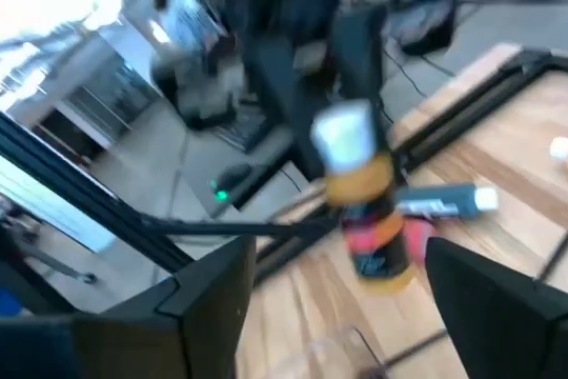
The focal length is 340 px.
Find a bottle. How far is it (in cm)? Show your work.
Position in the image: (359, 166)
Edges: (340, 103), (387, 292)
Size in the image = sqrt((387 - 340)**2 + (292 - 103)**2) = 195 px
Real size ~ 9.8 cm
Distance = focal length * real size / size in the image = 340 * 9.8 / 195 = 17.1 cm
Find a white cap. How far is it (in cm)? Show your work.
Position in the image: (343, 130)
Edges: (337, 104), (351, 171)
Size in the image = sqrt((351 - 337)**2 + (171 - 104)**2) = 68 px
Real size ~ 3.3 cm
Distance = focal length * real size / size in the image = 340 * 3.3 / 68 = 16.5 cm
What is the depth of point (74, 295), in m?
3.700
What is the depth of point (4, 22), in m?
3.866
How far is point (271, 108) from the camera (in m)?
0.182
